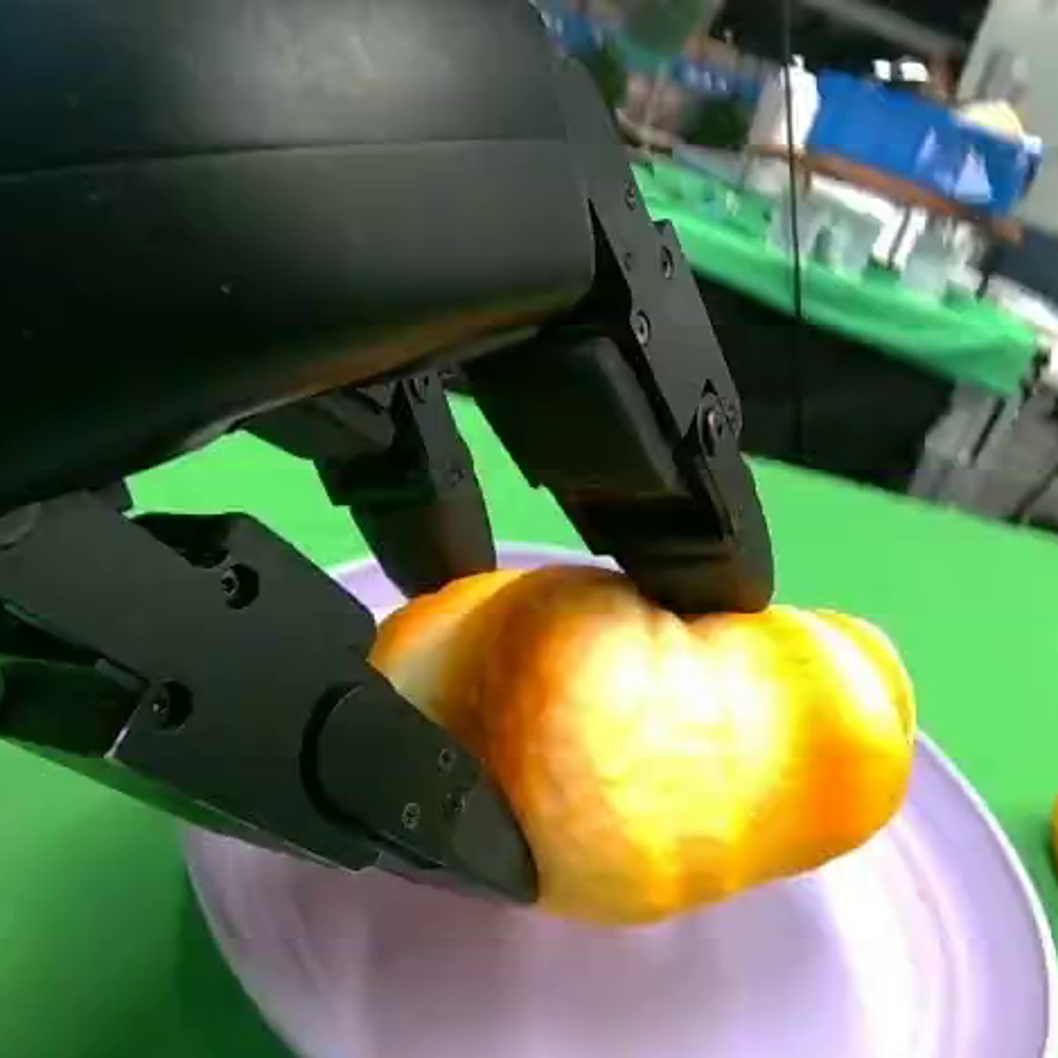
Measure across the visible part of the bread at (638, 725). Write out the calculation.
Actual size: about 4.7 cm
Edge pixels: (601, 920), (660, 610)
Apparent size = sqrt((660 - 601)^2 + (920 - 610)^2) = 316 px
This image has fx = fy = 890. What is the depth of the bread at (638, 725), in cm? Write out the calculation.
Distance from the camera = focal length * actual size / apparent size = 890 * 4.7 / 316 = 13.2 cm
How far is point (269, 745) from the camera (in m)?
0.089
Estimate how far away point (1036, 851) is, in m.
0.261
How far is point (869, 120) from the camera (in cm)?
88.6
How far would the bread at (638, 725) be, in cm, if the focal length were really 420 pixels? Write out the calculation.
Distance from the camera = focal length * actual size / apparent size = 420 * 4.7 / 316 = 6.2 cm
